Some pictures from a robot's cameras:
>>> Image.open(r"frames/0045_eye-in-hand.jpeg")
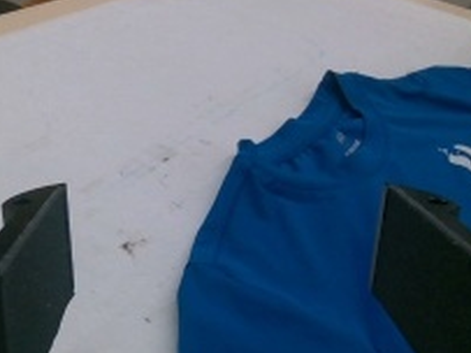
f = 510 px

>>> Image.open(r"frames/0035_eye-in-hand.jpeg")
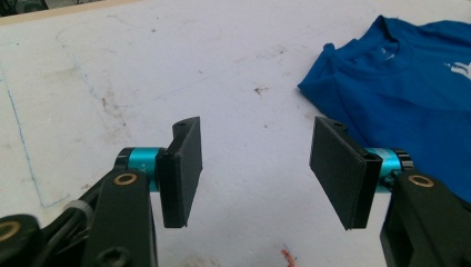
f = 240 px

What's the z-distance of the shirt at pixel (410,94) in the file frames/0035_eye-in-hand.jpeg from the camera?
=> About 224 millimeters.
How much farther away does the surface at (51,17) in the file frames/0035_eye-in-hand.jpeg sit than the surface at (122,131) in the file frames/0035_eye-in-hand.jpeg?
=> About 115 millimeters.
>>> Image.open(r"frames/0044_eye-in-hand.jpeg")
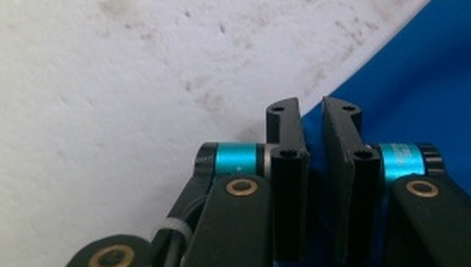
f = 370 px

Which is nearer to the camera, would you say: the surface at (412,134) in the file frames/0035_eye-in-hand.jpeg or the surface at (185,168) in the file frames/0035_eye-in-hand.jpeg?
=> The surface at (185,168) in the file frames/0035_eye-in-hand.jpeg.
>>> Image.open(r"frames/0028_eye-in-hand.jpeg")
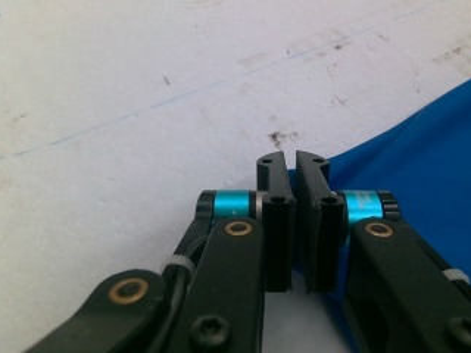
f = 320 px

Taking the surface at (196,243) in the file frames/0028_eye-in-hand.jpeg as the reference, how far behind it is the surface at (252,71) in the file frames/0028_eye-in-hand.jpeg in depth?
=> About 81 millimeters.
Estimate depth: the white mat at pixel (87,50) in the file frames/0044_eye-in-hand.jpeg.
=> About 129 millimeters.
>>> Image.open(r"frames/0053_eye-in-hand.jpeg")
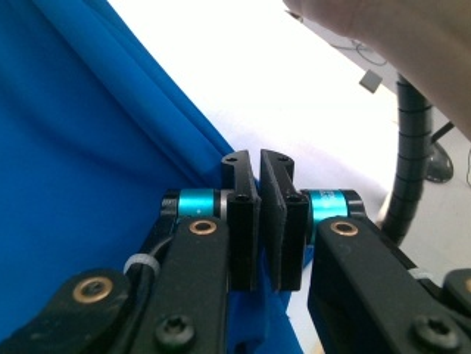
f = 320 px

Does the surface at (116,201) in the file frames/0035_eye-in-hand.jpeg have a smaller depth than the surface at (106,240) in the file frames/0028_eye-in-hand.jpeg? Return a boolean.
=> True
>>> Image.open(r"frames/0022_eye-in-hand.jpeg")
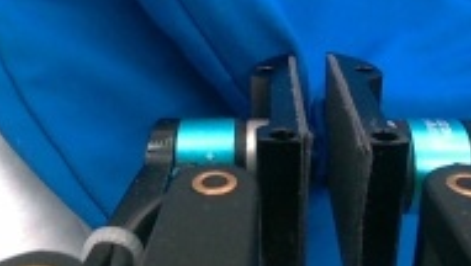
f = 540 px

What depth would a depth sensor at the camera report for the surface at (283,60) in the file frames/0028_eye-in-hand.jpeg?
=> About 165 millimeters.
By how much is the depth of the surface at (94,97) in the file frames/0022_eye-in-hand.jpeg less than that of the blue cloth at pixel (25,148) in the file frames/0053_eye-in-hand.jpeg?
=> 49 millimeters.
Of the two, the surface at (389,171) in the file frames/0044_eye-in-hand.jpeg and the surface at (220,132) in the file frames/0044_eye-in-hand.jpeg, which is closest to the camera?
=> The surface at (389,171) in the file frames/0044_eye-in-hand.jpeg.
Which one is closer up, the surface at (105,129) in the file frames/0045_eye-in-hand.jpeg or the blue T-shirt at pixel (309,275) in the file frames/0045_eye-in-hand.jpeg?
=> The blue T-shirt at pixel (309,275) in the file frames/0045_eye-in-hand.jpeg.
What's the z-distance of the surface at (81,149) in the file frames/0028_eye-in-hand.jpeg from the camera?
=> About 131 millimeters.
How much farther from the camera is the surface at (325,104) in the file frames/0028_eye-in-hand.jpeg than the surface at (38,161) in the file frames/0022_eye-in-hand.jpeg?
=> 49 millimeters.
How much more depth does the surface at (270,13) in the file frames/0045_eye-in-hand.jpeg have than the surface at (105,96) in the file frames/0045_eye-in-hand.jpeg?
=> About 172 millimeters.
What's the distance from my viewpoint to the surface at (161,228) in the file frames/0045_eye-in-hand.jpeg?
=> About 255 millimeters.
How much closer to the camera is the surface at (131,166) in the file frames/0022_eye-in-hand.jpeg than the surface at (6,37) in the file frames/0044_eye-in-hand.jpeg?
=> 28 millimeters.
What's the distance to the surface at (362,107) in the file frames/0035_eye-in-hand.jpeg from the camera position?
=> About 188 millimeters.
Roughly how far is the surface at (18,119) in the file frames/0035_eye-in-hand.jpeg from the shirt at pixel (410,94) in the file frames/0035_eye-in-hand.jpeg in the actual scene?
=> About 329 millimeters.
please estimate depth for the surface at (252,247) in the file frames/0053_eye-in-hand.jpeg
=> About 88 millimeters.
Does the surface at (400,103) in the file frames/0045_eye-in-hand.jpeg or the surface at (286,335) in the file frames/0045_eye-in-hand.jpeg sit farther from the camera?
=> The surface at (400,103) in the file frames/0045_eye-in-hand.jpeg.
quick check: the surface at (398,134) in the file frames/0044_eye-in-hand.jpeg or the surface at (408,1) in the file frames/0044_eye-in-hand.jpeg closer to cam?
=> The surface at (398,134) in the file frames/0044_eye-in-hand.jpeg.
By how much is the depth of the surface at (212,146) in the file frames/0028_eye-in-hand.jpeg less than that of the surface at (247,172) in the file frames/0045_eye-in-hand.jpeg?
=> 146 millimeters.
